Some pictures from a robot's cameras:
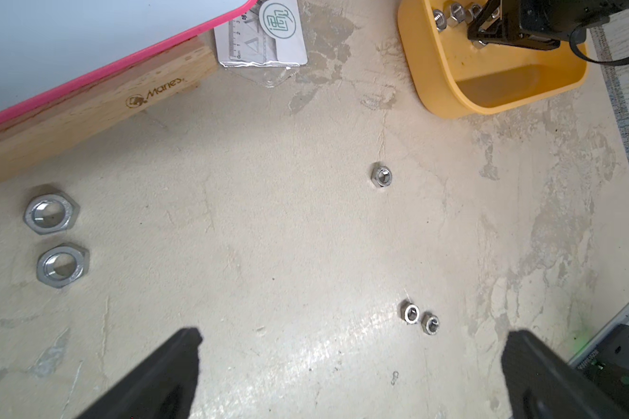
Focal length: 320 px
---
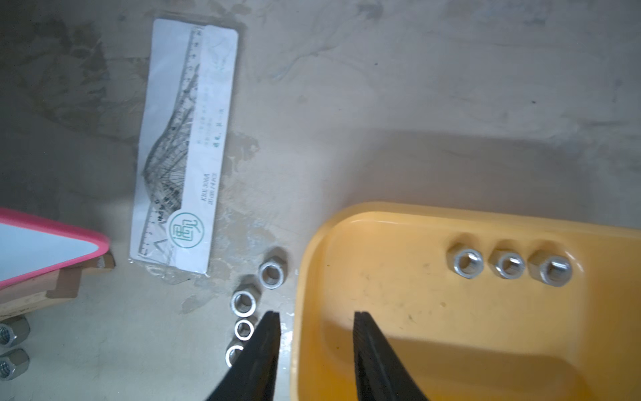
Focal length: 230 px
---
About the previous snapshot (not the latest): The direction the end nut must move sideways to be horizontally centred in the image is right.
